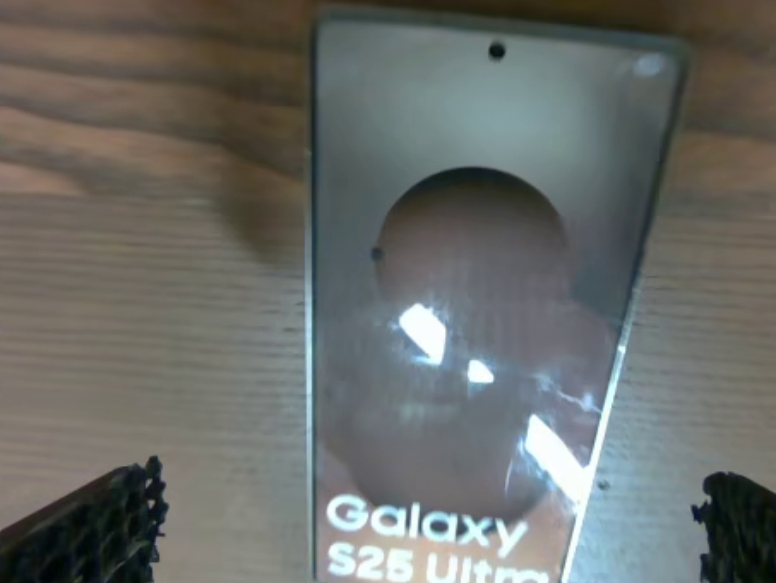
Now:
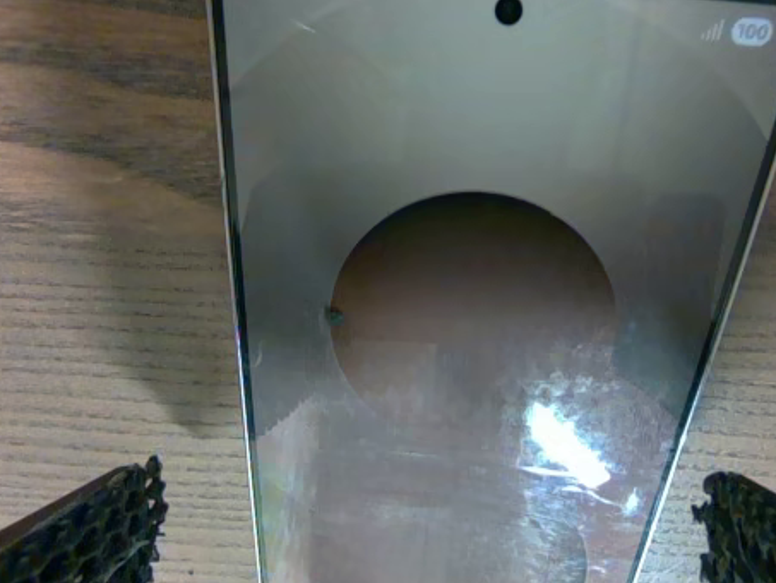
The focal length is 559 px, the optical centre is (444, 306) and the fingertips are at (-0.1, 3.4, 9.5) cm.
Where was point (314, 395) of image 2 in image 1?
[359, 320]
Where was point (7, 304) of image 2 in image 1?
[141, 251]
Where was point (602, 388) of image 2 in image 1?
[562, 310]
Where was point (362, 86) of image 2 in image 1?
[404, 99]
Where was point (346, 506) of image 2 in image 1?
[378, 405]
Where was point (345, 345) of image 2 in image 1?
[384, 278]
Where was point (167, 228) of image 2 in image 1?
[261, 196]
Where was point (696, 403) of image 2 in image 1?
[631, 325]
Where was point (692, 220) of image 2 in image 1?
[624, 192]
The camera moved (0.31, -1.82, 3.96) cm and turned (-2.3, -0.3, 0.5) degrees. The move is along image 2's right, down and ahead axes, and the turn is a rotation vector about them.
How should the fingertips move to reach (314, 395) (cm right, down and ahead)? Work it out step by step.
Match in image 1: (359, 320)
Lens distortion: small
Without the rotation = (359, 320) rotated by (2.3, 0.3, -0.5) degrees = (362, 298)
Disparity in y = 298 − 395 = -97 px
Pixels from centre = 298 − 306 = -8 px
Depth = (focal length × move down − pixels from centre × move ahead) / disparity = (559 × (-1.82) − (-8) × 3.96) / (-97) = (-1017.38 − (-31.68)) / (-97) = -985.7 / (-97) = 10.2 cm
Right of the camera = (x − centre x) × depth / focal length = (314 − 444) × 10.2 / 559 = -2.4 cm
Down from the camera = (y − centre y) × depth / focal length = (395 − 306) × 10.2 / 559 = 1.6 cm
From the fingertips = (right, down, depth) − fingertips = (-2.4, 1.6, 10.2) − (-0.1, 3.4, 9.5) = (-2.3, -1.8, 0.7) cm
Would the fingertips close on that exact spot? maybe
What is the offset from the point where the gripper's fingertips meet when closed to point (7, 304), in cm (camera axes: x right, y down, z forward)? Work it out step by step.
Match in image 1: (141, 251)
Lens distortion: small
Without the rotation = (141, 251) rotated by (2.3, 0.3, -0.5) degrees = (143, 231)
Disparity in x = 143 − 7 = 136 px
Pixels from centre = 143 − 444 = -301 px
Depth = (focal length × move right − pixels from centre × move ahead) / disparity = (559 × 0.31 − (-301) × 3.96) / 136 = (173.29 − (-1191.96)) / 136 = 1365.25 / 136 = 10.0 cm
Right of the camera = (x − centre x) × depth / focal length = (7 − 444) × 10.0 / 559 = -7.8 cm
Down from the camera = (y − centre y) × depth / focal length = (304 − 306) × 10.0 / 559 = 0.0 cm
From the fingertips = (right, down, depth) − fingertips = (-7.8, 0.0, 10.0) − (-0.1, 3.4, 9.5) = (-7.7, -3.4, 0.5) cm
Would the fingertips close on that exact spot? no
